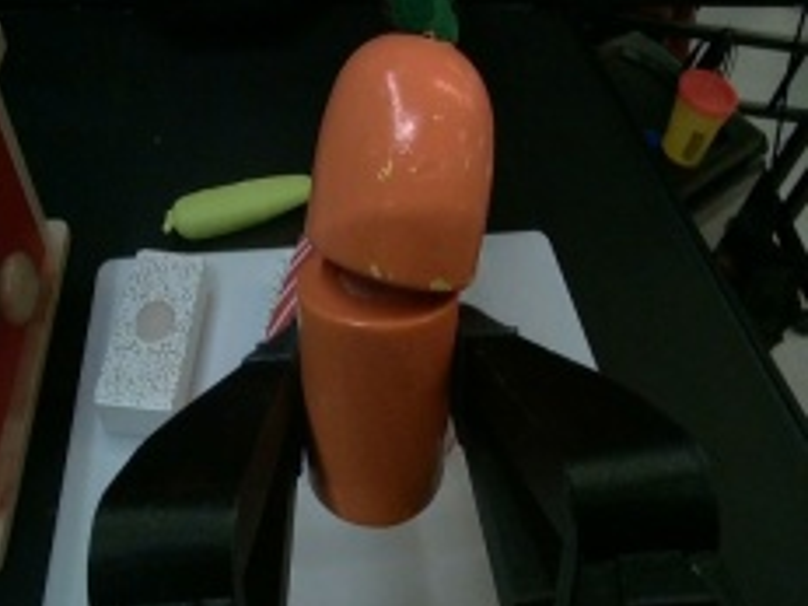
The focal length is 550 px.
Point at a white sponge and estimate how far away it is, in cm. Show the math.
Location: (148, 366)
Endpoints: (114, 335), (192, 352)
Span in pixels = √((192 − 114)² + (352 − 335)²) = 80 px
Real span ≈ 3.8 cm
Depth = focal length × real span ÷ span in pixels = 550 × 3.8 ÷ 80 = 26.1 cm
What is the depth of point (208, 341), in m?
0.296
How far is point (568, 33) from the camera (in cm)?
49.6
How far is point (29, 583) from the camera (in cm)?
23.0
